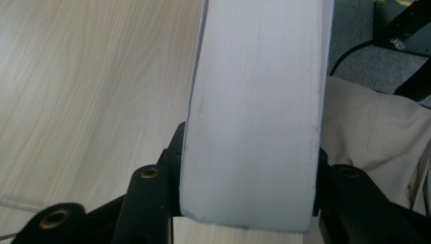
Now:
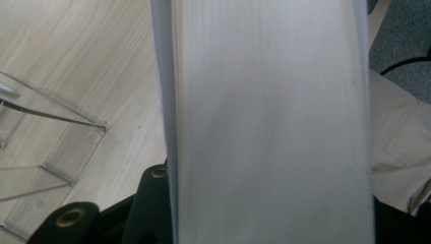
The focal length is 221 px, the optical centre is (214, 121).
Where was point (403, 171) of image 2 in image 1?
[391, 163]
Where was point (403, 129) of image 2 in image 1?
[376, 124]
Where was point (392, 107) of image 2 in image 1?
[359, 105]
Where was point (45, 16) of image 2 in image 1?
out of view
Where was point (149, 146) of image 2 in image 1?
hidden
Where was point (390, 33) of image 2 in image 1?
[336, 34]
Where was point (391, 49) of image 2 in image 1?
[342, 48]
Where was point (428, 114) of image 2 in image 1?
[392, 103]
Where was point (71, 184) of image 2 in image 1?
out of view
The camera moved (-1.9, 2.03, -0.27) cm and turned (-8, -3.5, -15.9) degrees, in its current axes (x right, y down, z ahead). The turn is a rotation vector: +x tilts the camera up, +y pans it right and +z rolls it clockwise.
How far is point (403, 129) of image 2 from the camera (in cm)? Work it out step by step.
In image 1: (376, 124)
Lens distortion: small
Without the rotation = (376, 124) rotated by (8, 3.5, 15.9) degrees = (393, 141)
Shift in y = 141 - 129 = 12 px
Pixels from centre = 141 - 121 = 20 px
Depth = (focal length · move down - pixels from centre · move ahead) / shift = (221 · 2.03 - 20 · (-0.27)) / 12 = (448.63 - (-5.4)) / 12 = 454.03 / 12 = 37.8 cm
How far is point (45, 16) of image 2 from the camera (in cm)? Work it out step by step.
In image 1: out of view, so can't triangulate
Estimated depth ≈ 30.3 cm
